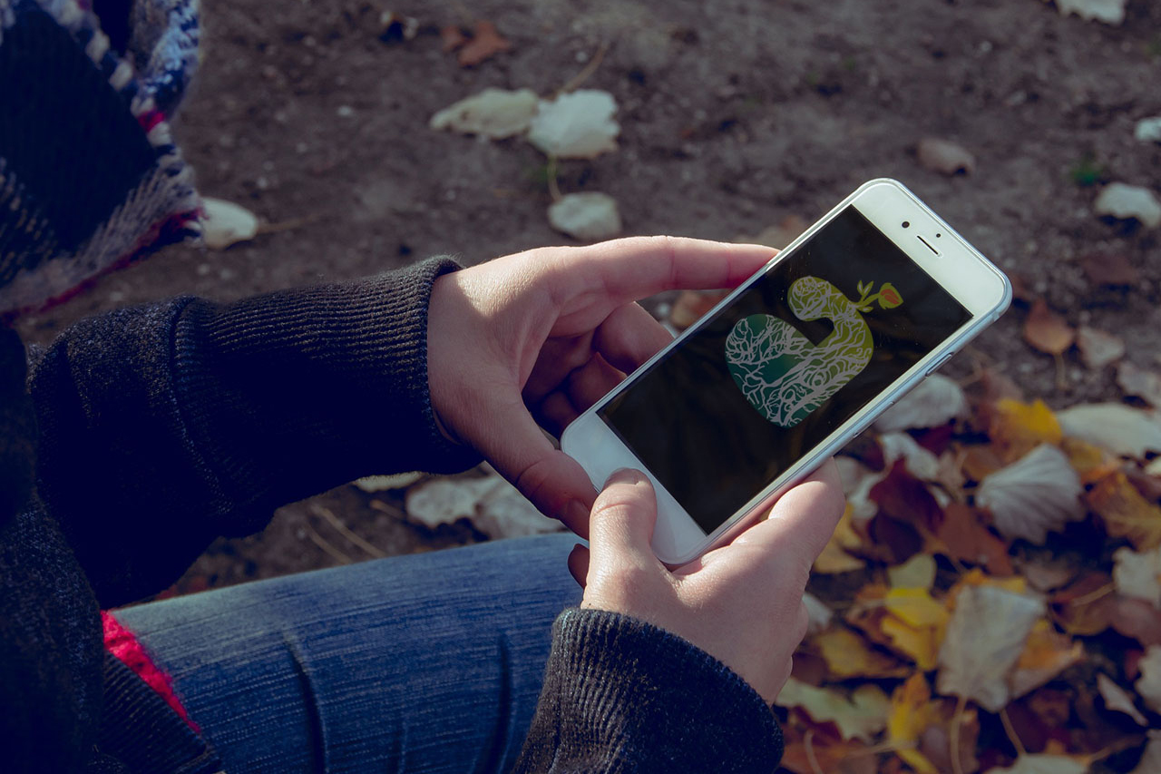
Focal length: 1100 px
1. How far do you reckon the ribbed sweater cuff near column 314, row 384 is from the white smartphone near column 791, row 364 in m?
0.156
2. How far do you reckon the blue jeans near column 369, row 661 is from the dark knit sweater sleeve near column 228, row 416 in m?
0.087
3. What's your best estimate of how long the white smartphone near column 791, row 364 is in m?
0.148
4. the ribbed sweater cuff near column 314, row 384 how wide
(in m)
0.074
5. How broad is the white smartphone near column 791, row 364 in m?
0.063
